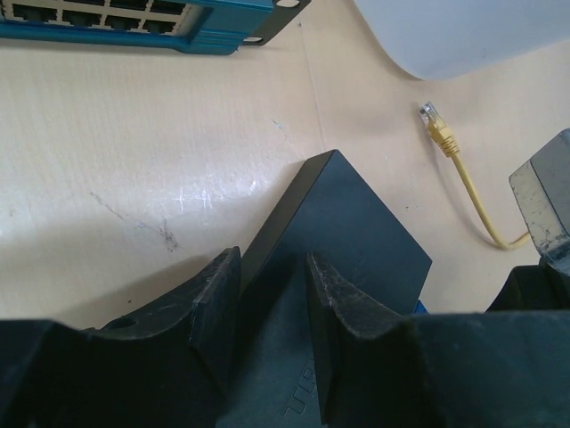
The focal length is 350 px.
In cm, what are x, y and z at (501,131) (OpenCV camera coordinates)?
(21.1, -8.6, 33.9)

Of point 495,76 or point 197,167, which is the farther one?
point 495,76

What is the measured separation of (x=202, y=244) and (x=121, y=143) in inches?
2.15

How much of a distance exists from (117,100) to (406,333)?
148 millimetres

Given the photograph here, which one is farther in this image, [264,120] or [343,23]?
[343,23]

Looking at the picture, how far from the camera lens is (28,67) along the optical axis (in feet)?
0.415

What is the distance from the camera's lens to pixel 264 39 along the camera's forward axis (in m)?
0.178

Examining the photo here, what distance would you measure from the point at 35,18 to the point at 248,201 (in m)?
0.106

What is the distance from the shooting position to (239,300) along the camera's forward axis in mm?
141

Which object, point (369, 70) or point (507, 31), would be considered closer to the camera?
point (507, 31)

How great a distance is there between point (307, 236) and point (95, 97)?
0.347 feet

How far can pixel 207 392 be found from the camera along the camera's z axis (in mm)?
88

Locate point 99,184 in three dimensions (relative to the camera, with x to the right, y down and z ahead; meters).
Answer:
(-0.074, -0.014, 0.137)

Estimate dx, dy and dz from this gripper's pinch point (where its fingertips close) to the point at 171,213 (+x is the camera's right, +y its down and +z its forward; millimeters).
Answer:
(-45, -19, 2)

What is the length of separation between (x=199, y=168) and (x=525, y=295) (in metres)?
0.146

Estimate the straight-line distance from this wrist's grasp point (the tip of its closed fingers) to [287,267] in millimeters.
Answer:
9

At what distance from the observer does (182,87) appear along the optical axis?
0.522 feet

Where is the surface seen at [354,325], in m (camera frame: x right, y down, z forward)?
(0.013, 0.021, 0.070)

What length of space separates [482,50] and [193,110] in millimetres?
171

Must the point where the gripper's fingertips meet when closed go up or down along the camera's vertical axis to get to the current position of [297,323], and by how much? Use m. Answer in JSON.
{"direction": "down", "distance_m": 0.030}

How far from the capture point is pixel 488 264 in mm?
303

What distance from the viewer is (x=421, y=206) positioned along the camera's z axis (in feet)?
0.834

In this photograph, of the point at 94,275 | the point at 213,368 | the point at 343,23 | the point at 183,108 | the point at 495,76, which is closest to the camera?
the point at 213,368

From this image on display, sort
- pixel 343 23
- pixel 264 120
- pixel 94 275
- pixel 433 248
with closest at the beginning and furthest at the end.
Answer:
pixel 94 275, pixel 264 120, pixel 343 23, pixel 433 248

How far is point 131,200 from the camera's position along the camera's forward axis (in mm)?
143

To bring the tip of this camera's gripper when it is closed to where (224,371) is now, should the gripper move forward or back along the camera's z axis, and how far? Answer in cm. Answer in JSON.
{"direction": "back", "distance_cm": 3.6}

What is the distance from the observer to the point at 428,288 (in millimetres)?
251
